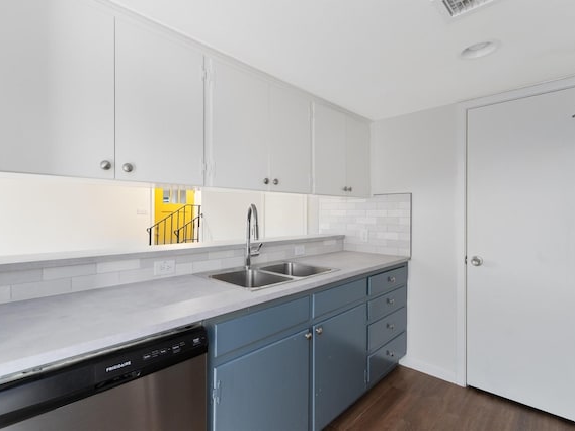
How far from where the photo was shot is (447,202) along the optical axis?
244 cm

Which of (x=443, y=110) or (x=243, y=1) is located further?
(x=443, y=110)

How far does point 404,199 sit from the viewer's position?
105 inches

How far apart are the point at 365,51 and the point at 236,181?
104cm

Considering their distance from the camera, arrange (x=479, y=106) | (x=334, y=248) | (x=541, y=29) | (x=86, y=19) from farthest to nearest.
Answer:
(x=334, y=248), (x=479, y=106), (x=541, y=29), (x=86, y=19)

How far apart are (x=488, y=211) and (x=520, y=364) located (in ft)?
3.61

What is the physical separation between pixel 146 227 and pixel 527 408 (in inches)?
207

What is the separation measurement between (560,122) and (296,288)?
2064 mm

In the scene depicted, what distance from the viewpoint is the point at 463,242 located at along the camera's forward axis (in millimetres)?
2357

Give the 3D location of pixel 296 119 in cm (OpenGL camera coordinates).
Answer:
(6, 69, -215)

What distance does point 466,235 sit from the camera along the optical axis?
236 centimetres

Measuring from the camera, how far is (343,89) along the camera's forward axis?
2.18 m

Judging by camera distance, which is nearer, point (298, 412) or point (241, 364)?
point (241, 364)

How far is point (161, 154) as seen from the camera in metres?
1.44

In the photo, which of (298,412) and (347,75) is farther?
(347,75)

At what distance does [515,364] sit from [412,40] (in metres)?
2.28

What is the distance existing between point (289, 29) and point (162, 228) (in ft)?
17.1

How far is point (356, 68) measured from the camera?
186 centimetres

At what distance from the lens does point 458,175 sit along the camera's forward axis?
2380mm

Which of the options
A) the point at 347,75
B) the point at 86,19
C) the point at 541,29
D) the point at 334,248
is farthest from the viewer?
the point at 334,248

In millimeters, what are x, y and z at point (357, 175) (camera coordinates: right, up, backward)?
(641, 367, -2729)

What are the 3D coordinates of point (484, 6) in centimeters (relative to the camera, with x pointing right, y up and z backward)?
(85, 91, -130)

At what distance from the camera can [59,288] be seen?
52.5 inches
